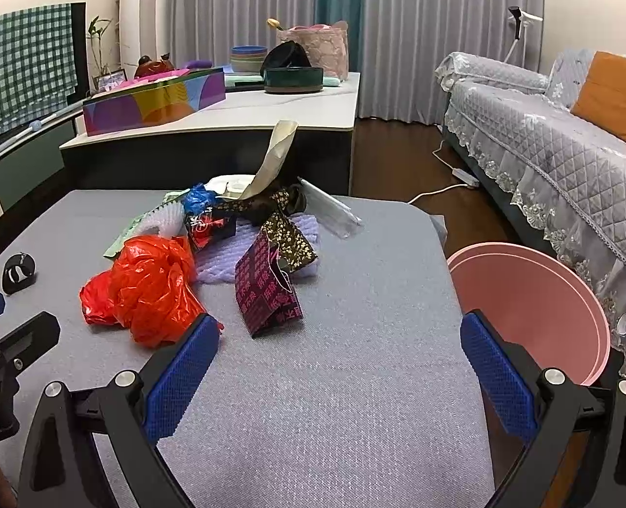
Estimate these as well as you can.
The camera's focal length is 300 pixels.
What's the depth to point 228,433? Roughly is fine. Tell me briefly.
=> The estimated depth of point 228,433 from the camera is 17 cm.
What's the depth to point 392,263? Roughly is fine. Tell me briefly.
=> The estimated depth of point 392,263 from the camera is 30 cm.
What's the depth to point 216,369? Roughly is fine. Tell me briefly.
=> The estimated depth of point 216,369 from the camera is 21 cm.
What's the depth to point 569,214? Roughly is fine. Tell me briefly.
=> The estimated depth of point 569,214 from the camera is 49 cm.
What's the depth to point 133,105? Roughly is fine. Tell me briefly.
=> The estimated depth of point 133,105 from the camera is 39 cm.
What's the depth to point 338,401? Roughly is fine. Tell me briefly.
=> The estimated depth of point 338,401 from the camera is 19 cm.
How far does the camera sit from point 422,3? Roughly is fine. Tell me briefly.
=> Point 422,3 has a depth from the camera of 142 cm.
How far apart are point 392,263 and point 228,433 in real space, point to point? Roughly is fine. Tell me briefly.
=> The direct distance between point 392,263 and point 228,433 works out to 22 cm.
